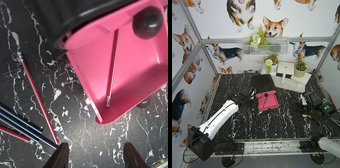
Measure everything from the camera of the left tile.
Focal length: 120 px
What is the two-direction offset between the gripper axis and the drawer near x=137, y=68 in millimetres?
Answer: right: 78 mm, then up: 12 mm
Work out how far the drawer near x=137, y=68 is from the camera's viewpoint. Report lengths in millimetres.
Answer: about 222 mm
